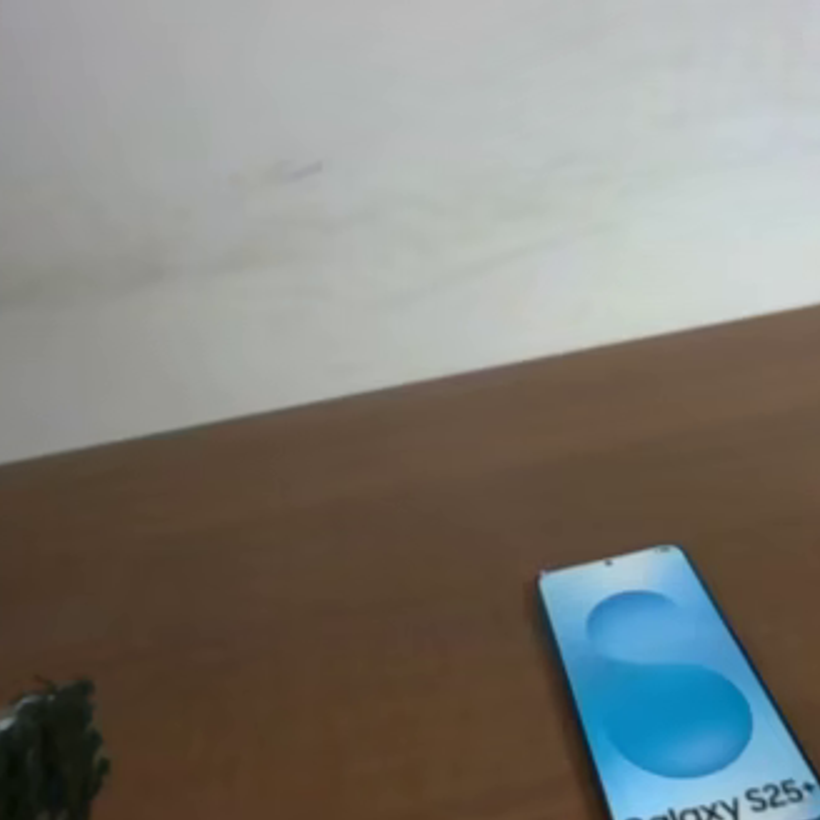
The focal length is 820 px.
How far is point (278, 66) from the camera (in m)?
0.52
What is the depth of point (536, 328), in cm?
63.1
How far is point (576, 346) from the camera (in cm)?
64.2
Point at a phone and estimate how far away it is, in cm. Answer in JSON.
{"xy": [713, 791], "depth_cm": 28.3}
